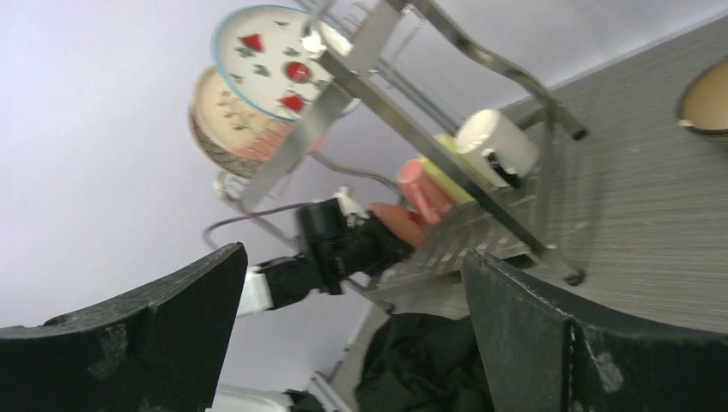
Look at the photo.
(1) If the robot turned its wrist camera as little as possible so that the mug at <496, 148> ended up dead centre, would it turn right or left?
Solution: right
(2) Which side of the image, right or left, is nearer to the mug at <496, 148>?
Solution: right
